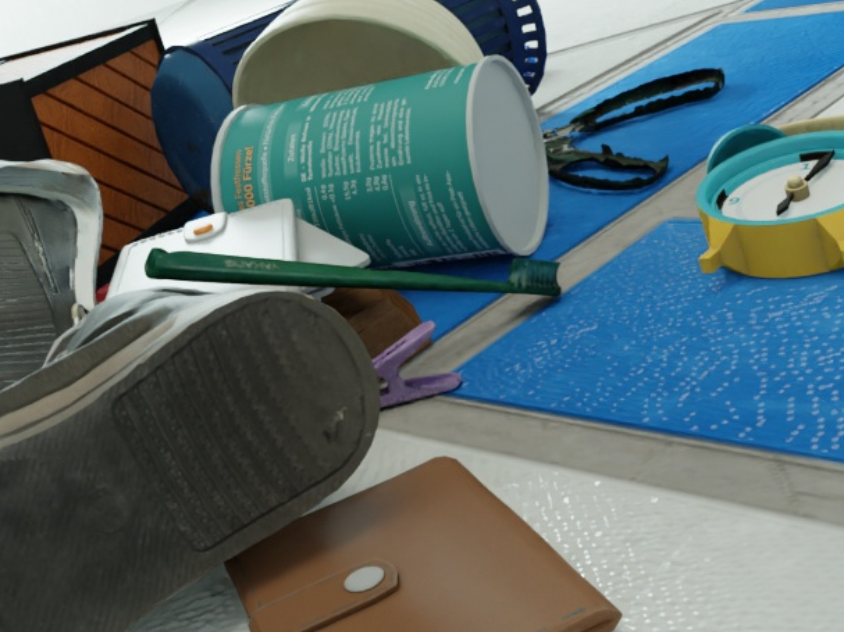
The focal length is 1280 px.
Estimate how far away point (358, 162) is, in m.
0.606
